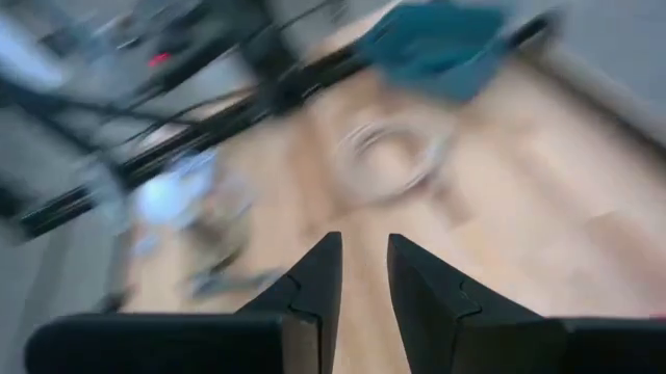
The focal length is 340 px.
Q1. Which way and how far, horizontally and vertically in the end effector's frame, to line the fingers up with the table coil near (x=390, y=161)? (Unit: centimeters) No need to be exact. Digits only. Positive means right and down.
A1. [7, 8]

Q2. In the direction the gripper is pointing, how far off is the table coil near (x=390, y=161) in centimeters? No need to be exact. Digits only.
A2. 38

